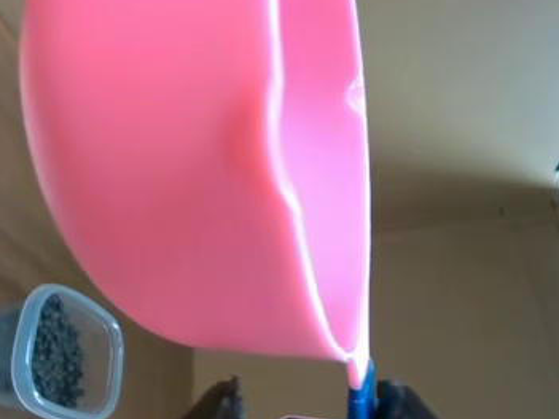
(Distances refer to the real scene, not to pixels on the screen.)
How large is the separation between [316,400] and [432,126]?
50.4cm

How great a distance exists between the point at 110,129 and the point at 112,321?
0.543m

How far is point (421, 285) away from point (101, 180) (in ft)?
3.022

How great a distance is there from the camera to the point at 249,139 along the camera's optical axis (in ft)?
0.236

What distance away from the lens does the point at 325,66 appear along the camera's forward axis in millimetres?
163

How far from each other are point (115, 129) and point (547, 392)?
0.908 metres

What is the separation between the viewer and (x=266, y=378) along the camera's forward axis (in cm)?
93.6

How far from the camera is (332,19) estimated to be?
0.159 m

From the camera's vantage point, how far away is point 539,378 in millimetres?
811

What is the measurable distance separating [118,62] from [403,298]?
91.6 cm

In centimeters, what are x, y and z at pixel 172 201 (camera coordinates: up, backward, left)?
(0.1, -7.8, 1.6)

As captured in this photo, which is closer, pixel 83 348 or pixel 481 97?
pixel 83 348

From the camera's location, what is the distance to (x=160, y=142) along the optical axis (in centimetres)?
7.7

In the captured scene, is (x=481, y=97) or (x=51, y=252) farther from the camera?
(x=481, y=97)

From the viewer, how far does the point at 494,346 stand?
0.855m

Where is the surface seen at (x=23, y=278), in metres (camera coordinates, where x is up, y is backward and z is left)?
(-0.073, -0.562, 0.269)

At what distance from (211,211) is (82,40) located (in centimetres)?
3.2

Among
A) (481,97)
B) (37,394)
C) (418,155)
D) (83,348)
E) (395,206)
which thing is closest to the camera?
(37,394)

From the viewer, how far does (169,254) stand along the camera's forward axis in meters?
0.082

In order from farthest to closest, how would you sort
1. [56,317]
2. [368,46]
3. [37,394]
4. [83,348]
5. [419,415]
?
[368,46] → [83,348] → [56,317] → [37,394] → [419,415]

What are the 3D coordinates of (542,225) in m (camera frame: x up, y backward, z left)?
(-0.030, -0.933, -0.495)

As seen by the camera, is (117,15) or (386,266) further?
(386,266)

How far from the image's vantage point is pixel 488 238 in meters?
0.951
